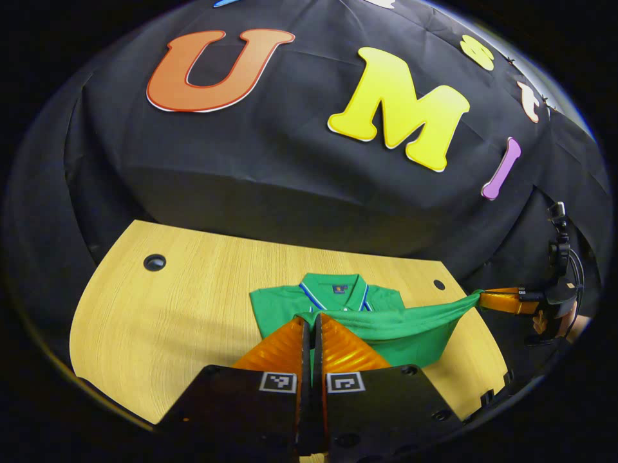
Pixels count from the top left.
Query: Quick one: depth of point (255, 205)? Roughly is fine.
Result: 45 cm
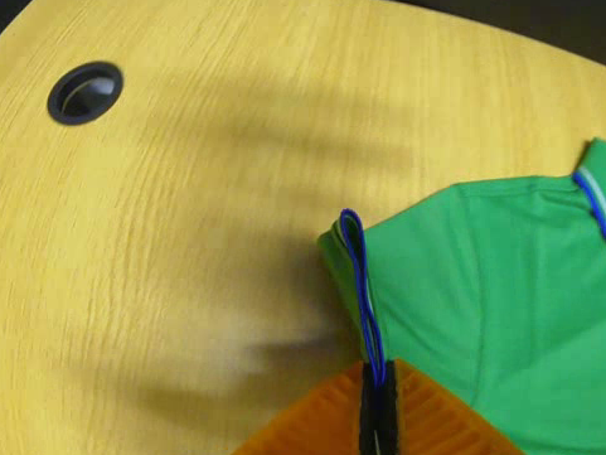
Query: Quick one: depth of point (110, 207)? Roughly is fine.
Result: 20 cm
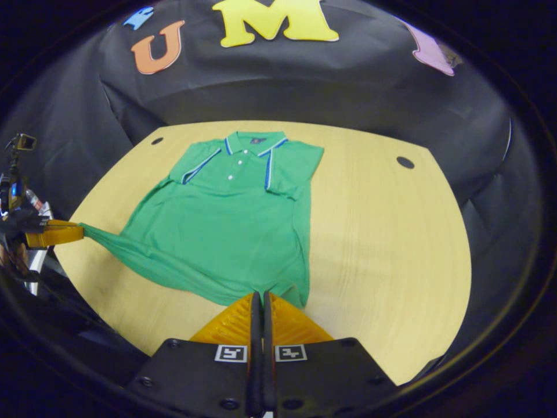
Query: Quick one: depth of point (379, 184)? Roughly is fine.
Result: 36 cm
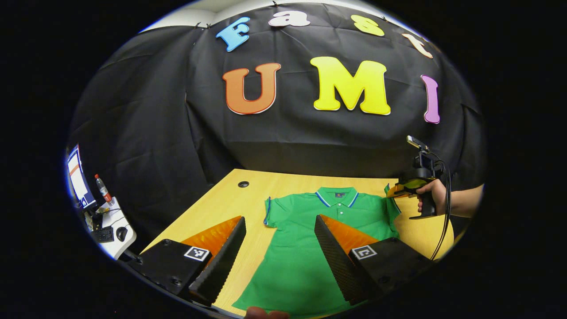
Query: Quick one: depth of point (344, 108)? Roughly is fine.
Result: 49 cm
